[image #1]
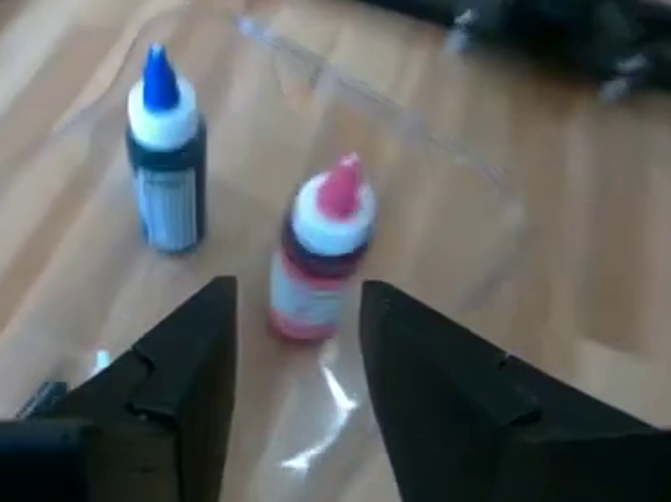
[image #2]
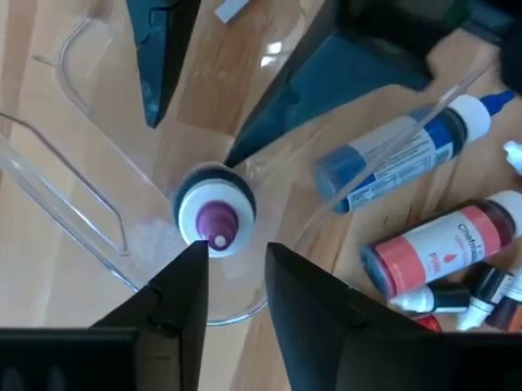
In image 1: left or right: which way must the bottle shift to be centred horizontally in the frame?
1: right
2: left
1
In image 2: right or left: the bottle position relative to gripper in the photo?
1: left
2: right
2
